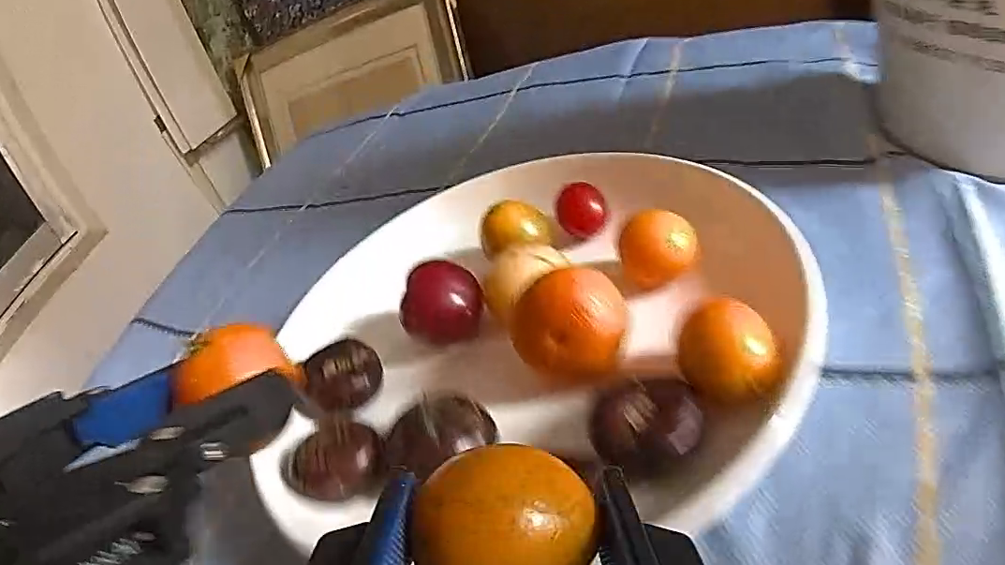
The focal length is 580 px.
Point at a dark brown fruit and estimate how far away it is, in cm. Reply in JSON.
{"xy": [646, 428], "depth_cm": 18.7}
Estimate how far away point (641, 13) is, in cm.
96.4
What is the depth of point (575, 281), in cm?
21.6
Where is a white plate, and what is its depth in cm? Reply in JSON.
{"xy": [756, 260], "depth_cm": 23.3}
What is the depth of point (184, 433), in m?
0.131
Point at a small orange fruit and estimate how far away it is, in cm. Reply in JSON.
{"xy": [725, 348], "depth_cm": 18.7}
